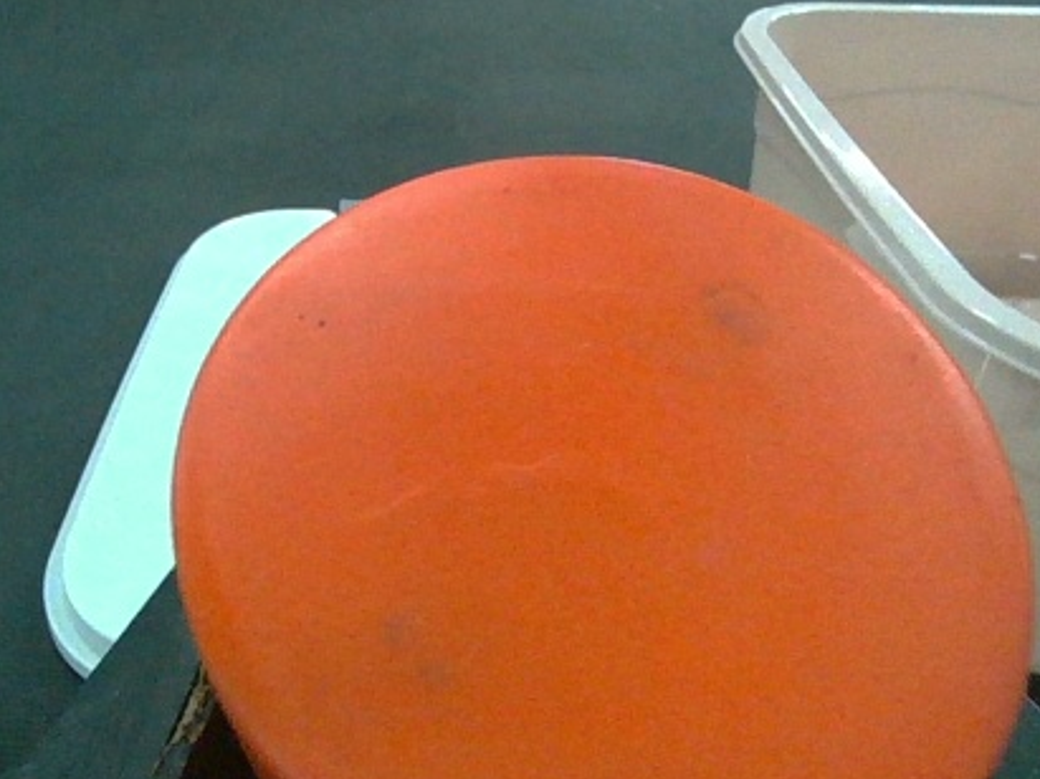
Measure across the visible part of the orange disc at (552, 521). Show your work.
True size ≈ 5.3 cm
Edge pixels: (175, 521), (1026, 521)
Apparent size = 1026 - 175 = 851 px
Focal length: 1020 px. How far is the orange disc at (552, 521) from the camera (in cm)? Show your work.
Distance = focal length * true size / apparent size = 1020 * 5.3 / 851 = 6.4 cm
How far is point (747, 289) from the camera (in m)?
0.064
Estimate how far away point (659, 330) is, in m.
0.063
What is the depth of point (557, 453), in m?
0.061
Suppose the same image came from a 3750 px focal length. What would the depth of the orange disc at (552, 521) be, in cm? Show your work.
Distance = focal length * true size / apparent size = 3750 * 5.3 / 851 = 23.4 cm
